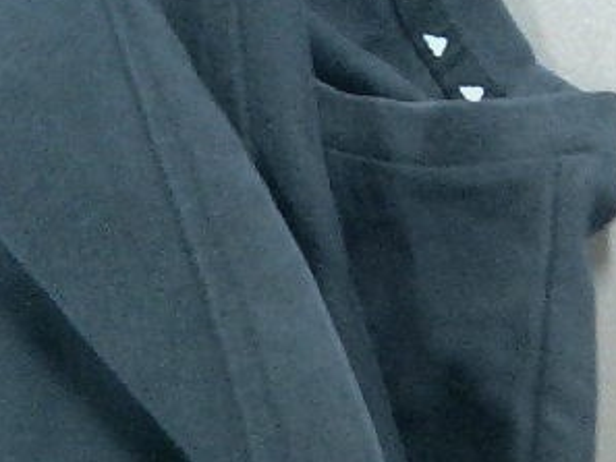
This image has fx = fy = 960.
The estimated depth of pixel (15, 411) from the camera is 21.5 cm.
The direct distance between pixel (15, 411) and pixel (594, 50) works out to 15.8 cm.
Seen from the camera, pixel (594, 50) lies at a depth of 22.9 cm.
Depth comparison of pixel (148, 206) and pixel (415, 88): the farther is pixel (415, 88).
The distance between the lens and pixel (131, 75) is 19.9 cm.
